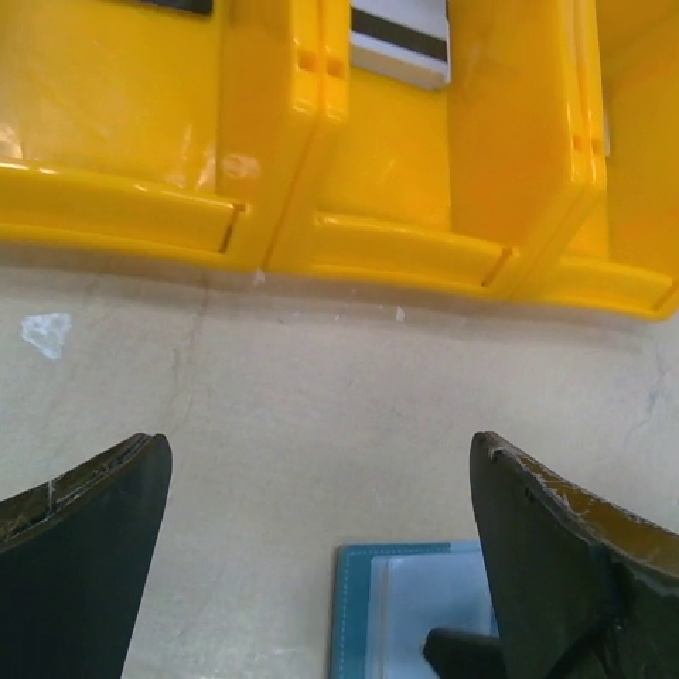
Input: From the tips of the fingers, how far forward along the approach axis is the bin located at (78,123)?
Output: 5.2 in.
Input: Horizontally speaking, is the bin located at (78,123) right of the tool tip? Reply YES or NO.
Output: NO.
